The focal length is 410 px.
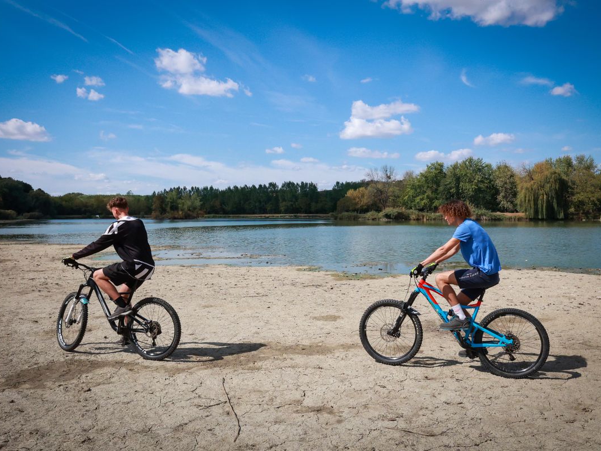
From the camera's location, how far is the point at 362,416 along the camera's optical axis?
3932 mm

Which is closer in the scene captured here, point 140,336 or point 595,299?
point 140,336

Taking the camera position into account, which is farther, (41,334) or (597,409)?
(41,334)

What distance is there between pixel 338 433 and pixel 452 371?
216cm

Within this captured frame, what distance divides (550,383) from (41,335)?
24.5ft

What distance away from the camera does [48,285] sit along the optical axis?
12239mm

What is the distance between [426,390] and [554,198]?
75.0m

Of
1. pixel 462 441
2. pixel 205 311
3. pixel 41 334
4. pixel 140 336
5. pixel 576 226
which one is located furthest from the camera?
pixel 576 226

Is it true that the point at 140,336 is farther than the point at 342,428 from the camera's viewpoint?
Yes

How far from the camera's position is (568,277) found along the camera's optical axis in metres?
13.4

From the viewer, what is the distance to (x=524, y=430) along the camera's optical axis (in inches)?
142

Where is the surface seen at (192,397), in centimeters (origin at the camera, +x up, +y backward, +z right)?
(-183, -438, -115)

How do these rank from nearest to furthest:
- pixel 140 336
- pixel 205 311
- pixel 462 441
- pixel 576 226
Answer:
pixel 462 441
pixel 140 336
pixel 205 311
pixel 576 226

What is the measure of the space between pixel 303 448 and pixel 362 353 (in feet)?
8.58

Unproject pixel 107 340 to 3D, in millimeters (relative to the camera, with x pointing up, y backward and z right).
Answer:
(-1813, -6527, -3041)

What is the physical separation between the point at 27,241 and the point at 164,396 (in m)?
35.9

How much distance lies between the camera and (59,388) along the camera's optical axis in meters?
4.67

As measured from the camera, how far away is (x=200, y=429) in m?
3.70

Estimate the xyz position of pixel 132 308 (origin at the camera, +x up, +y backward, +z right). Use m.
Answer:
(-1.12, -5.59, -2.28)

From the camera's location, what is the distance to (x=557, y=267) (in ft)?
56.3

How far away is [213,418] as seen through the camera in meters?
3.91

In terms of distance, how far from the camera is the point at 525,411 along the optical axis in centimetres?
397

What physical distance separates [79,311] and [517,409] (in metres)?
5.79
